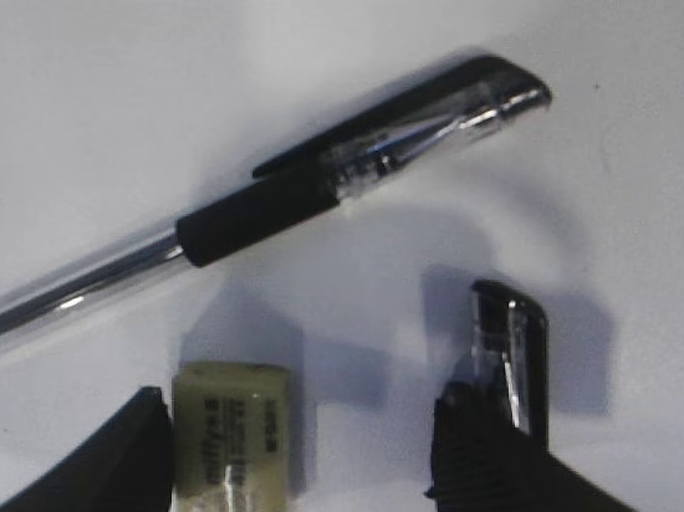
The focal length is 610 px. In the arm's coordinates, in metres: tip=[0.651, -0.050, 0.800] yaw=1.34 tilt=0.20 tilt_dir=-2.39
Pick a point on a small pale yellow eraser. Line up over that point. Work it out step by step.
Small pale yellow eraser: at (235, 451)
Where the gripper would land: (299, 402)
Offset right in the picture ≈ -0.011 m
Offset up in the picture ≈ -0.007 m
Picture right, in the arm's axes = (cos(yaw), sin(yaw)) = (cos(1.34), sin(1.34)) = (0.229, 0.973)
Picture up, in the arm's axes = (-sin(yaw), cos(yaw)) = (-0.973, 0.229)
Move = offset right × picture right + offset up × picture up = -0.011 × (0.229, 0.973) + (-0.007) × (-0.973, 0.229) = (0.004, -0.012) m
New position = tip + move = (0.651, -0.050) + (0.004, -0.012) = (0.655, -0.062) m
Distance to move = √(0.004² + (-0.012)²) = 0.013 m
Lined up to begin with (within 0.02 m)? 0.013 < 0.02, so yes
